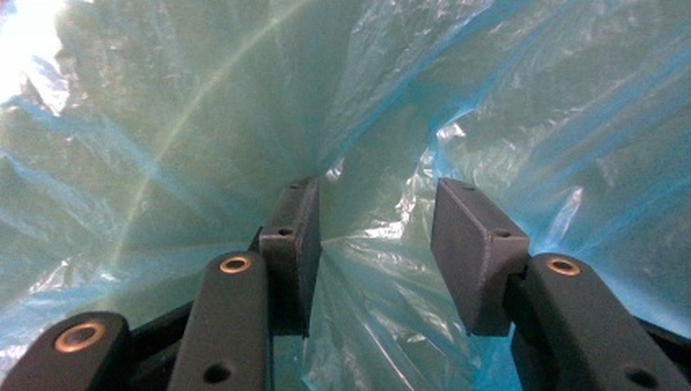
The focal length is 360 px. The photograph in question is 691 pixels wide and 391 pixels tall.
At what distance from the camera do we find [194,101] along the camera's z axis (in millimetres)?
127
